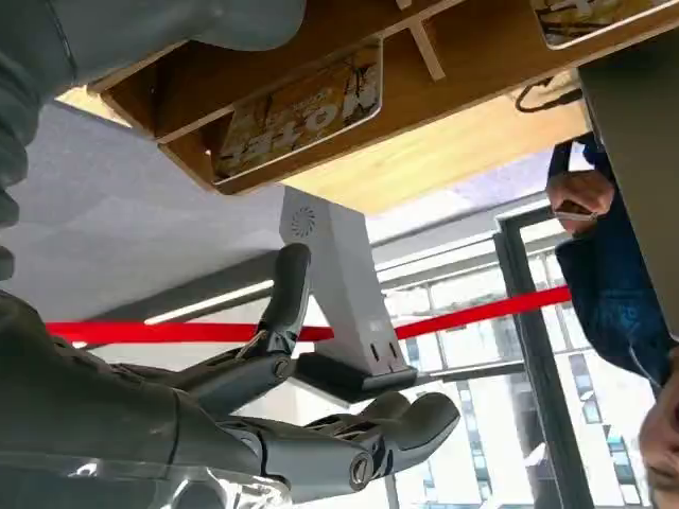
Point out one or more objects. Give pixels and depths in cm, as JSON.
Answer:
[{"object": "cardboard box", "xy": [470, 80], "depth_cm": 15.0}, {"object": "printed card", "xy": [300, 106], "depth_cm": 13.9}]

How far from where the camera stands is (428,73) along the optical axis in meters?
0.16

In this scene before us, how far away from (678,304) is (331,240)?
4.032ft

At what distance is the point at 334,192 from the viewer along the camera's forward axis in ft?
1.96

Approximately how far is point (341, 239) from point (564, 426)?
2.68m

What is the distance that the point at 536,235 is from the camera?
395.7cm

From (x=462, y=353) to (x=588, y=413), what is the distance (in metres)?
1.08

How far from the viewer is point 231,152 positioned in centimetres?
14.3

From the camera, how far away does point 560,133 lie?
54.2 cm

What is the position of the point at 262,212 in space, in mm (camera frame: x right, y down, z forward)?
(-482, -262, 2868)

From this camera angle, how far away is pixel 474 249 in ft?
13.66

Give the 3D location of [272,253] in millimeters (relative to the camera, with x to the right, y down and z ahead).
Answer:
(-502, -4, 3415)

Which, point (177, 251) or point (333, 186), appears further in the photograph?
point (177, 251)

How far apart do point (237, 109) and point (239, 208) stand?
2.62 meters

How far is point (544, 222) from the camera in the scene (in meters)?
3.86

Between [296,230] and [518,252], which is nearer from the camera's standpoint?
[296,230]

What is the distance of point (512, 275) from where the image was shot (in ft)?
12.95

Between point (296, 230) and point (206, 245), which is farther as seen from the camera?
point (206, 245)
